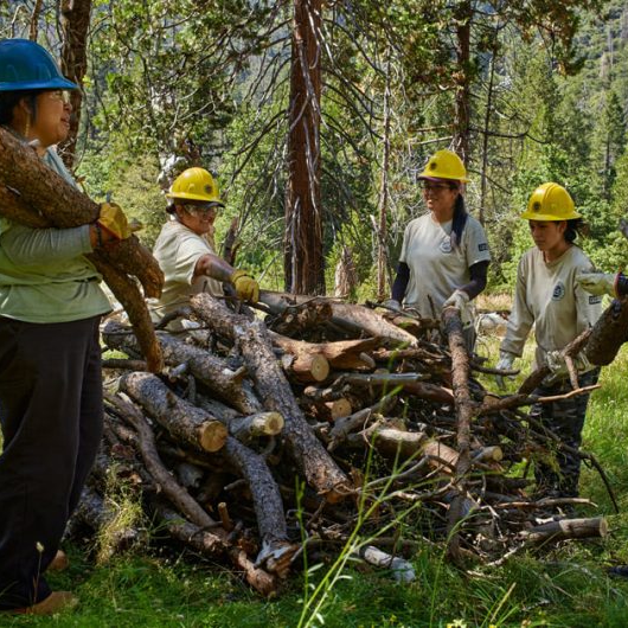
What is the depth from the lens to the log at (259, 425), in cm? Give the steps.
Opposite edges: (230, 432), (284, 420)
True size across the line of sight ≈ 28.3 cm
Apparent size = sqrt((284 - 230)^2 + (432 - 420)^2) = 55 px
Focal length ≈ 780 px
Depth = focal length * true size / apparent size = 780 * 28.3 / 55 = 401.3 cm
